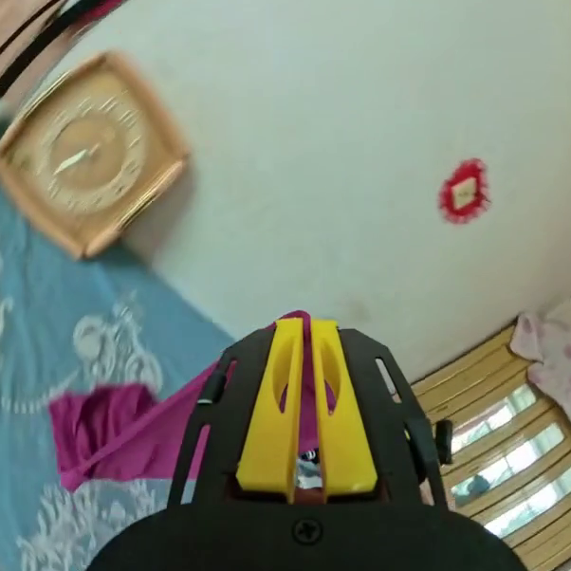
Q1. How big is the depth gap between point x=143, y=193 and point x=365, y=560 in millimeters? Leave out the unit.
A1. 604

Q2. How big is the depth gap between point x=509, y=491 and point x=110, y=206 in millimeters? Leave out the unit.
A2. 536

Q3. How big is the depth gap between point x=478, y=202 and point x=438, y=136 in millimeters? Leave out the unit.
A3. 221

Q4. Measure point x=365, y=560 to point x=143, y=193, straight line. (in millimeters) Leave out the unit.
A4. 777

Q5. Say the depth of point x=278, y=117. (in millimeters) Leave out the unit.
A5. 696

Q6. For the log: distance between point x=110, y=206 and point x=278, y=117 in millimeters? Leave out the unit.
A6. 508

